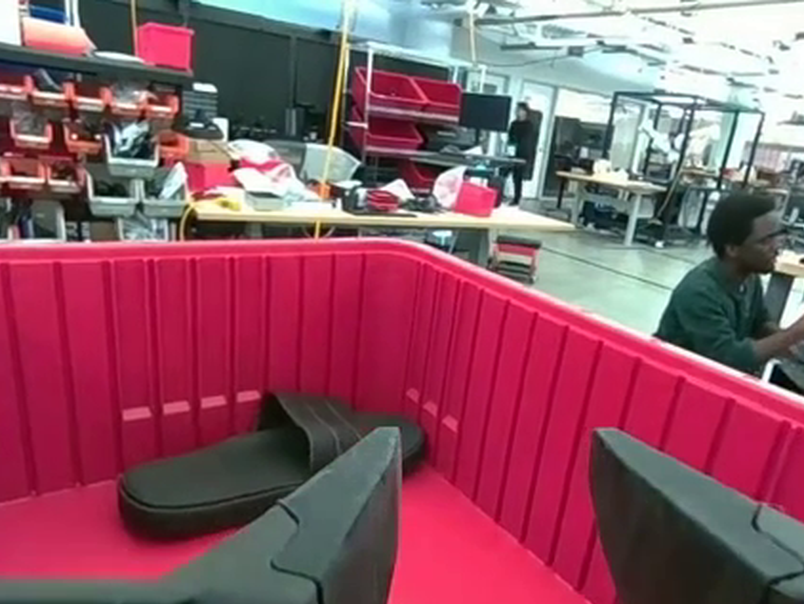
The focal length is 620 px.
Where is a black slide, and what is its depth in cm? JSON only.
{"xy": [193, 494], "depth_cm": 46.7}
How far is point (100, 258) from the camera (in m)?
0.452
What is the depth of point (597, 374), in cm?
40.9
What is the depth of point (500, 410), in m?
0.490
